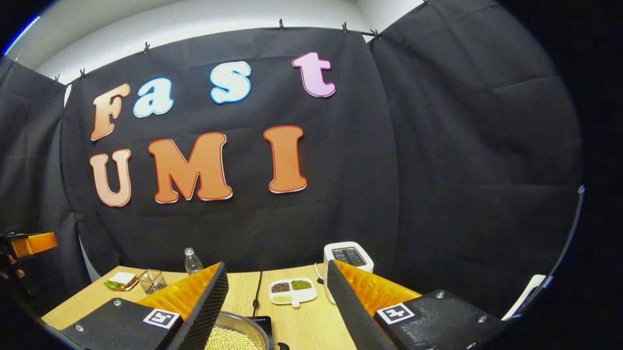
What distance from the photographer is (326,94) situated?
862mm

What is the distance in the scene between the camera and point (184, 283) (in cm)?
9.5

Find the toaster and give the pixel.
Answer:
(347, 255)

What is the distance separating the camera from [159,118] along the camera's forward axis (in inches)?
26.49

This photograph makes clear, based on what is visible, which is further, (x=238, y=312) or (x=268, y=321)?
(x=238, y=312)

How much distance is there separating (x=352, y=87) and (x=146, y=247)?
1.29m

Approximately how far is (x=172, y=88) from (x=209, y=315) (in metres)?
0.97

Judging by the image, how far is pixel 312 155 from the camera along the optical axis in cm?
84.1

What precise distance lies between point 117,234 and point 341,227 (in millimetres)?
1065

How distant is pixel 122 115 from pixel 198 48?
51.7cm

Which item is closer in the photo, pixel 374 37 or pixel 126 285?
pixel 126 285

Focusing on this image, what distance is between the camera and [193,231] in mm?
725

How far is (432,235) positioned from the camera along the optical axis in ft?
2.43

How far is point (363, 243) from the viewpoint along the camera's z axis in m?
0.89

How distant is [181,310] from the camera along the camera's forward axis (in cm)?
6.9

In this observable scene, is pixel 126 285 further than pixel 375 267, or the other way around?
pixel 375 267

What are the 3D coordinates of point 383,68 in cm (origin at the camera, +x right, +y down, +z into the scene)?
(42.9, -65.4, 95.6)

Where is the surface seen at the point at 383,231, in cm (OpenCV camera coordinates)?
(34.8, 29.7, 90.4)
